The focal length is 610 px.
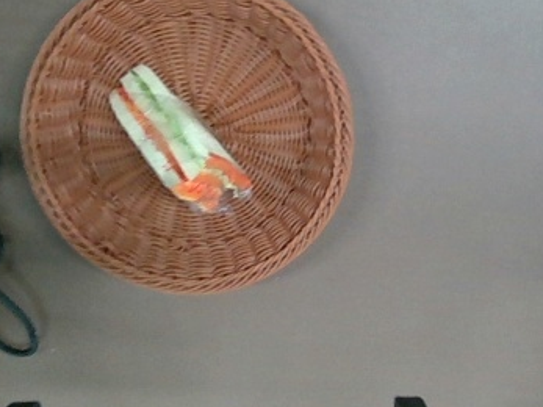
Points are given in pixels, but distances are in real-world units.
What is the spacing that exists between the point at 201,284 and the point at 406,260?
0.208m

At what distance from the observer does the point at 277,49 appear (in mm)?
551

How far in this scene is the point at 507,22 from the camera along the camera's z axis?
564 millimetres

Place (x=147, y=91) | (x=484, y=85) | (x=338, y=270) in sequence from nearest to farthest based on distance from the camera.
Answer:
1. (x=147, y=91)
2. (x=484, y=85)
3. (x=338, y=270)

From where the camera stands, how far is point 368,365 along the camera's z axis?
0.646 m

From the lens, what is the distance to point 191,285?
22.96 inches

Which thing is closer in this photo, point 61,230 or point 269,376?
point 61,230

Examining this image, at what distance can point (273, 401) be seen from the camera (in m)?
0.657

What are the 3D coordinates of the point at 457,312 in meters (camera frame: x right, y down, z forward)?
(0.196, 0.114, 0.631)

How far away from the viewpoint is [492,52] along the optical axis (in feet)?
1.872

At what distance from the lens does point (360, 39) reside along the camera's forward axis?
56.9 cm

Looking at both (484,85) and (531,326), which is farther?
(531,326)

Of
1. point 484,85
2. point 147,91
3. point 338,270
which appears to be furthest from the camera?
point 338,270

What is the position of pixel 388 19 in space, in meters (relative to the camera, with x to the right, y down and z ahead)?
(0.112, -0.175, 0.564)

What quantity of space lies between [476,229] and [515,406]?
0.207m

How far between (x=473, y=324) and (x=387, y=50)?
0.981ft

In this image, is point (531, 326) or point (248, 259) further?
point (531, 326)

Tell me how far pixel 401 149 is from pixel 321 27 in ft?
0.466

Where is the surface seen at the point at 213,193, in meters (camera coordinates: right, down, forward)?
(-0.048, -0.009, 0.517)

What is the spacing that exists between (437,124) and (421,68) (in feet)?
0.188

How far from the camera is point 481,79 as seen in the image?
577mm

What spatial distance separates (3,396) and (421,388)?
0.441 metres

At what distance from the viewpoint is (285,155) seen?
1.909 ft
